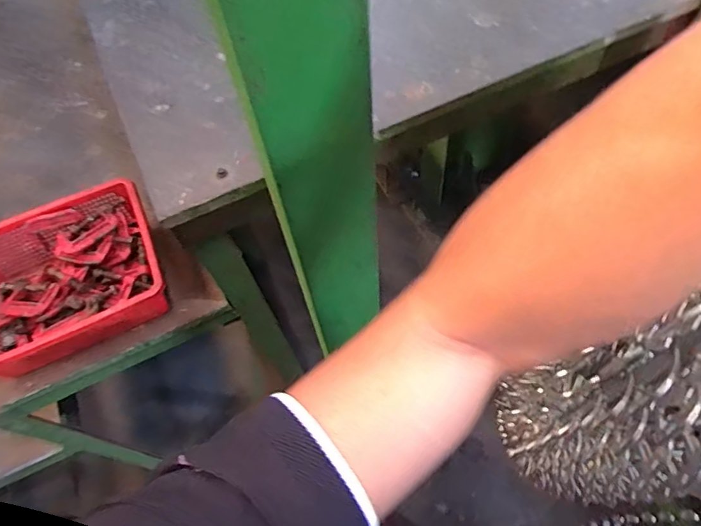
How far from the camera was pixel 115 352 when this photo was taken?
77.3 centimetres

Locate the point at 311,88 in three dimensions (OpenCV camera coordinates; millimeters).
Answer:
(-23, -105, 296)

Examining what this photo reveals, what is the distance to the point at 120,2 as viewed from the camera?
0.775 m

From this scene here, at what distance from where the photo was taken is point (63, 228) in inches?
31.73

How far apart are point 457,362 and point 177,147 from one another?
0.540 meters

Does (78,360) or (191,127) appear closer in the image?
(191,127)

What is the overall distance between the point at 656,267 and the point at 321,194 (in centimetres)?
25.3

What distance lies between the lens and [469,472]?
1.399 metres

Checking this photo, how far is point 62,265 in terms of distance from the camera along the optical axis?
0.795 metres

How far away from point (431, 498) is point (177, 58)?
4.137ft

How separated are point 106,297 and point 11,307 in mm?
123

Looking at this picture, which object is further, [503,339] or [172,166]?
[172,166]

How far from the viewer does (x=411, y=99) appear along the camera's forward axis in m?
0.651

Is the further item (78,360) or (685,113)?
(78,360)

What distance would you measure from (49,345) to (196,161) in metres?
0.341

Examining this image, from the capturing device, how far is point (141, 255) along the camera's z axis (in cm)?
79.4

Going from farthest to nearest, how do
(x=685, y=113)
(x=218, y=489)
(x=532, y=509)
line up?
(x=532, y=509), (x=218, y=489), (x=685, y=113)

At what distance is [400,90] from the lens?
25.50 inches

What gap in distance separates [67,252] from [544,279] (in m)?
0.769

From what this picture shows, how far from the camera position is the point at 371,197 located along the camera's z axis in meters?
0.410

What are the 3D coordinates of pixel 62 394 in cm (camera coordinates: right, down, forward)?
(-44.8, 20.4, 78.1)

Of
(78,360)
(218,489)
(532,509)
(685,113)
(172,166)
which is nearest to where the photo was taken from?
(685,113)

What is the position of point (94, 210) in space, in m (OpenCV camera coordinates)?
(-0.412, -0.085, 0.805)
